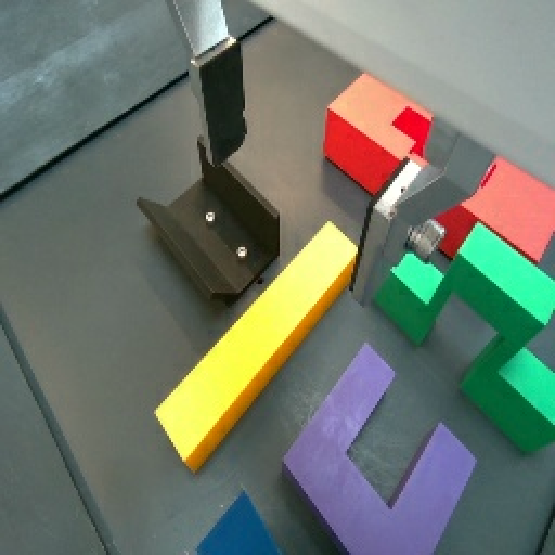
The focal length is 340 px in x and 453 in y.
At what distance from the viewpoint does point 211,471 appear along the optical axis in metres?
0.266

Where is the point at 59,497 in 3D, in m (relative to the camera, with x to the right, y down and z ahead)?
(-0.156, 0.122, 0.247)

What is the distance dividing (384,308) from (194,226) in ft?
0.674

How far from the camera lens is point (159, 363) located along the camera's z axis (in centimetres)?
30.5

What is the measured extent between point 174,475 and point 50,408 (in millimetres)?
121

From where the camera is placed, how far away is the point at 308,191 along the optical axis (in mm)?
393

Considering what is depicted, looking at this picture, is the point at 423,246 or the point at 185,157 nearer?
the point at 423,246

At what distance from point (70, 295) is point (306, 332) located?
0.773 feet

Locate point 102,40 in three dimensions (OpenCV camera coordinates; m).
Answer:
(-0.217, -0.230, 0.432)

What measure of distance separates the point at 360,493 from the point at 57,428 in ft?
0.814

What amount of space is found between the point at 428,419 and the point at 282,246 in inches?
7.21

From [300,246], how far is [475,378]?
183mm

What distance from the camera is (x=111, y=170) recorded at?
410mm

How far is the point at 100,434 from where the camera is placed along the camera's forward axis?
27.9cm

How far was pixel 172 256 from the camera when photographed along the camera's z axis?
354 millimetres

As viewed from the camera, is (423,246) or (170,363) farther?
(170,363)

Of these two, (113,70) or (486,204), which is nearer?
(486,204)

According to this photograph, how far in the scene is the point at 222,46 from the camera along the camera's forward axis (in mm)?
135

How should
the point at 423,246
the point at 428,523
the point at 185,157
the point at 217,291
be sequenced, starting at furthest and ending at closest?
the point at 185,157 → the point at 217,291 → the point at 428,523 → the point at 423,246

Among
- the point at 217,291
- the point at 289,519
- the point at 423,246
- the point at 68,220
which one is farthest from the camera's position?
the point at 68,220

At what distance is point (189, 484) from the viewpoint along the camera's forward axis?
0.262 metres

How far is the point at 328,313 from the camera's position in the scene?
12.84 inches

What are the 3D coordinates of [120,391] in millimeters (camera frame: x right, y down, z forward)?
(-132, 75, 294)
